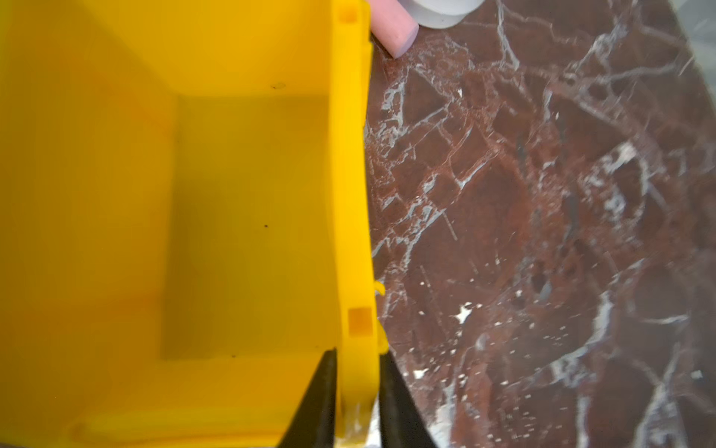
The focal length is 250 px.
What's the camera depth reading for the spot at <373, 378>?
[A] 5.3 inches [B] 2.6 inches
B
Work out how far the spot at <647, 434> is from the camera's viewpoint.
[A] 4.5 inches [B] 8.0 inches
B
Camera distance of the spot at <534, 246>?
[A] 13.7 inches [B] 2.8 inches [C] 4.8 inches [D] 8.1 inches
D
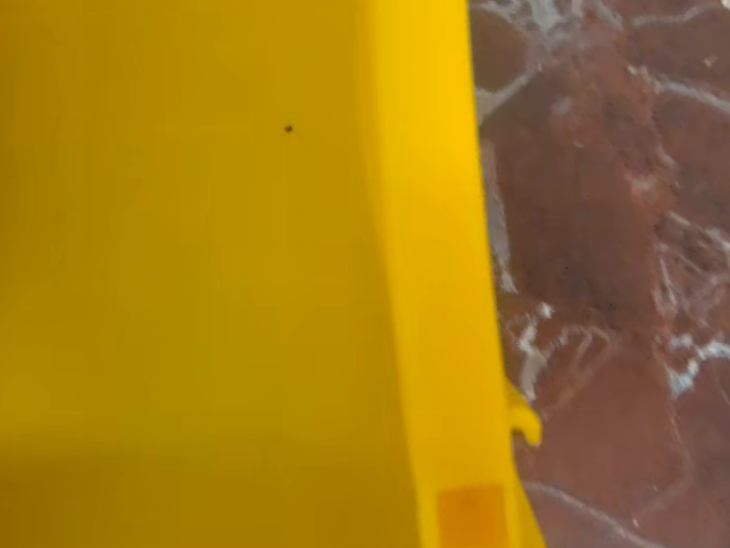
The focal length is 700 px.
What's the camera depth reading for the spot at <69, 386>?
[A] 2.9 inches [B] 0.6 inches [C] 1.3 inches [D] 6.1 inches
D
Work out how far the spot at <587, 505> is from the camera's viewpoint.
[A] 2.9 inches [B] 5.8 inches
B
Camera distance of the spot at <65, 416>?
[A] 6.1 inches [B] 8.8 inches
A
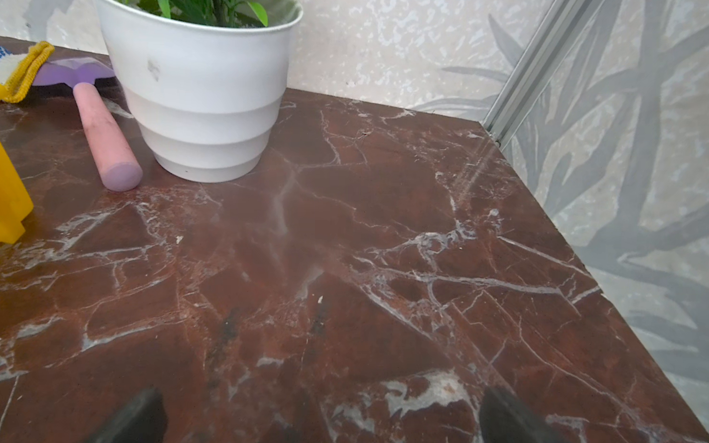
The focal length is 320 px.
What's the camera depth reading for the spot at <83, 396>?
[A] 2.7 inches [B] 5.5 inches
B
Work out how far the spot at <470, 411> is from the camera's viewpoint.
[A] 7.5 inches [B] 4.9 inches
A
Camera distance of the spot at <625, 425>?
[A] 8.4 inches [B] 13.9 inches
A
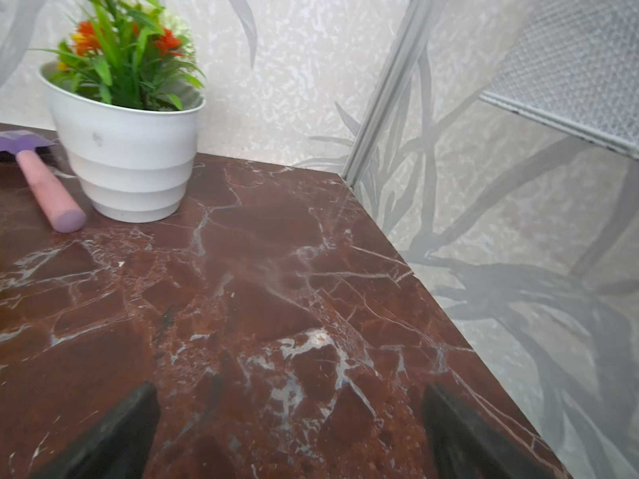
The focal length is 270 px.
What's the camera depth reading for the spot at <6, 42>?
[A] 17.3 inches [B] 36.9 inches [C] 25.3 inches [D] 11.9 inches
D
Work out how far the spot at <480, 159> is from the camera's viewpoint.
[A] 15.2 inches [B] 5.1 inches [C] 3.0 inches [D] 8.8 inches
A
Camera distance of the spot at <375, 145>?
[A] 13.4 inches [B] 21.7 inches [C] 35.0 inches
B
